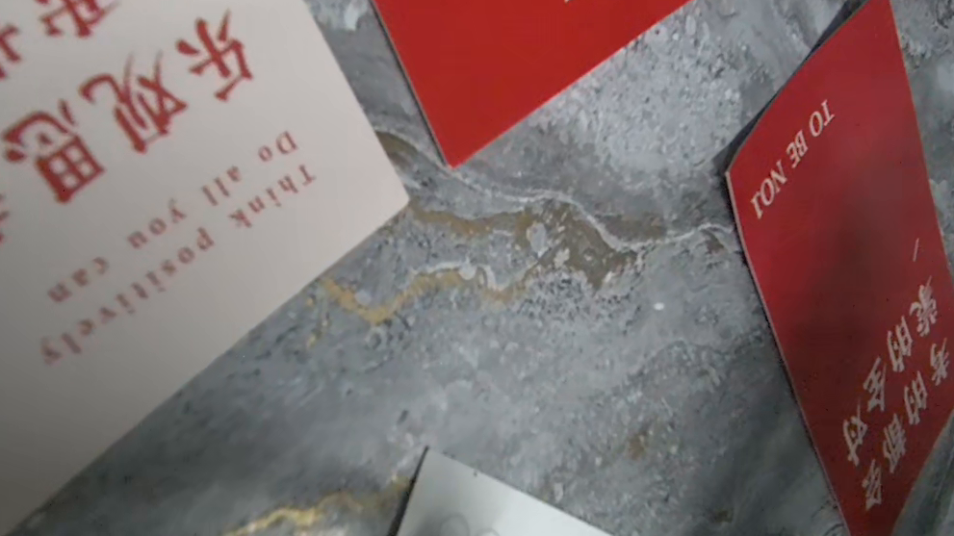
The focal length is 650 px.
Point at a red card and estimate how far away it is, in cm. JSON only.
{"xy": [827, 176], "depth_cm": 16.8}
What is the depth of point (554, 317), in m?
0.116
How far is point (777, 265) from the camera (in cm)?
15.7
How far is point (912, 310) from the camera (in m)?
0.201
